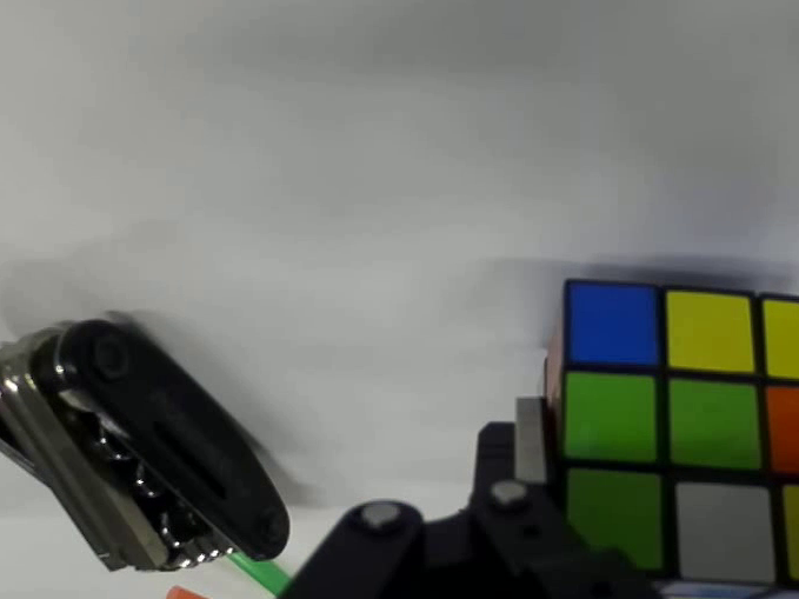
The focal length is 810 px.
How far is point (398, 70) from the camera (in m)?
0.139
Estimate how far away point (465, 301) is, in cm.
18.3
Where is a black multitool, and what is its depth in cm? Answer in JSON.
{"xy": [165, 417], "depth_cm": 19.9}
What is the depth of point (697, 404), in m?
0.149
